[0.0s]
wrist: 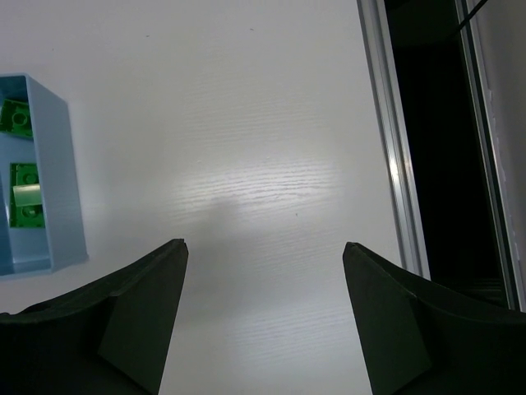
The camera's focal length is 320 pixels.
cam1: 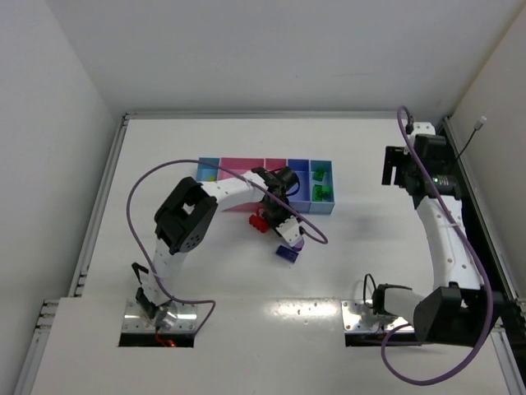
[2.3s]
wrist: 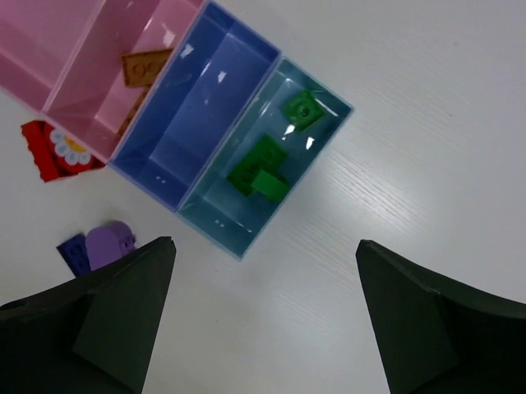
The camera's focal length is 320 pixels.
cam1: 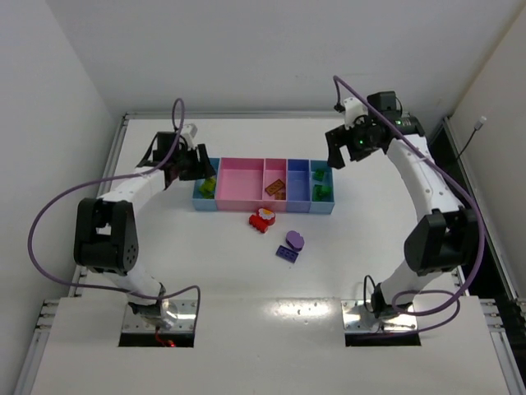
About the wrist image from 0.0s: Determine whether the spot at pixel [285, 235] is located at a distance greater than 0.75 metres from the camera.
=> no
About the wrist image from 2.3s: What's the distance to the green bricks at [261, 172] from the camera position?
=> about 0.301 metres
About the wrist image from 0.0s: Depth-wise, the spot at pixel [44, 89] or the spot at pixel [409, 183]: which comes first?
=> the spot at pixel [44, 89]
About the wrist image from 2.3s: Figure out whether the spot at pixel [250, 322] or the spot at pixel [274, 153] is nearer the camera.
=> the spot at pixel [274, 153]
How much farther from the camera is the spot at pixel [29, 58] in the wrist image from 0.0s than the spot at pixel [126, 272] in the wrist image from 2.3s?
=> 0.227 metres
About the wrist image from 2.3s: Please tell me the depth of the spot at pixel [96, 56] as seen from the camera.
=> about 0.297 metres
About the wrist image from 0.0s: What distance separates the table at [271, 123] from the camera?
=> about 0.365 metres
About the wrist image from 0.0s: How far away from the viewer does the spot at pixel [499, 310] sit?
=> about 0.072 metres
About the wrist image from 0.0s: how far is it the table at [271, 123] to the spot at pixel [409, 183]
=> about 0.191 metres
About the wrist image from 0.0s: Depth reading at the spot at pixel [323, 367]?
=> about 0.370 metres
